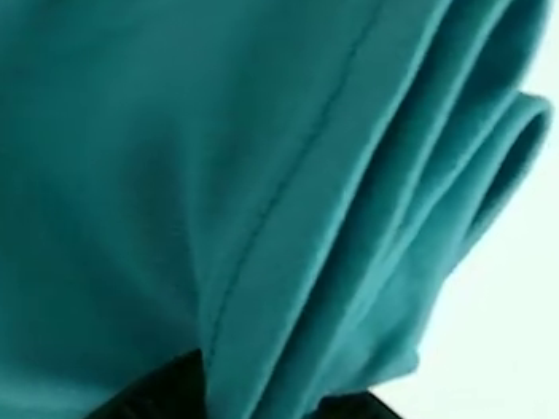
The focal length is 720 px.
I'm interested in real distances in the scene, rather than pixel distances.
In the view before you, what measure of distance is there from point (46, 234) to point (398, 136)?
7.5cm

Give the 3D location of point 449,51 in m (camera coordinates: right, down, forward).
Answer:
(0.024, -0.022, 0.101)

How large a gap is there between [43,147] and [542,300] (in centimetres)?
22.0

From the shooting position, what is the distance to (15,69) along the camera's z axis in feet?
0.46

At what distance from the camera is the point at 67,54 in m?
0.14

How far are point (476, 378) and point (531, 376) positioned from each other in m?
0.03

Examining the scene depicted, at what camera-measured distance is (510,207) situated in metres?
0.28

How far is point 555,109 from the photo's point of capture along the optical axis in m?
0.29

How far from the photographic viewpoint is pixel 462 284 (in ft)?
0.90

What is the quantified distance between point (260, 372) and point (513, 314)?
20.4 centimetres

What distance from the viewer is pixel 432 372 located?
0.27 metres

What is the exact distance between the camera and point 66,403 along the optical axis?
14.1 centimetres

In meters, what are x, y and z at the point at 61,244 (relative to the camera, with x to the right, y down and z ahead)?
(-0.043, 0.007, 0.141)

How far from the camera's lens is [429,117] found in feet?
0.34
